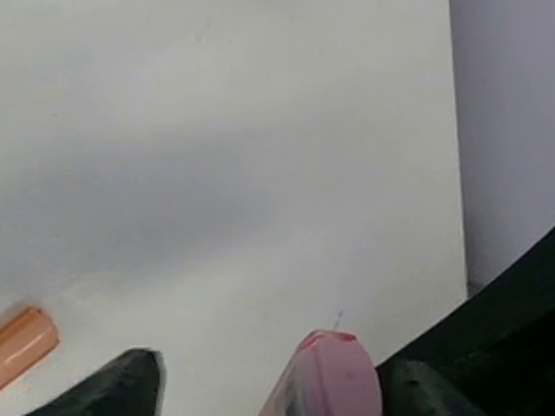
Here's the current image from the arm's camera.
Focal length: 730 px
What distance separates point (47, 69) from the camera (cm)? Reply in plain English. Along the camera's viewing axis, point (47, 69) is 40.1 centimeters out.
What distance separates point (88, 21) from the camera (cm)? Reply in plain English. Along the camera's viewing axis, point (88, 21) is 41.7 centimeters out.
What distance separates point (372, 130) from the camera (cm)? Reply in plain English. Along the camera's viewing axis, point (372, 130) is 62.8 centimeters out.
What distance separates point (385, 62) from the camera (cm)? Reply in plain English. Along the camera's viewing axis, point (385, 62) is 63.2 centimeters out.
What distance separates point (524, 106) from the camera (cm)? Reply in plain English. Along the camera's viewing axis, point (524, 106) is 72.4 centimeters out.
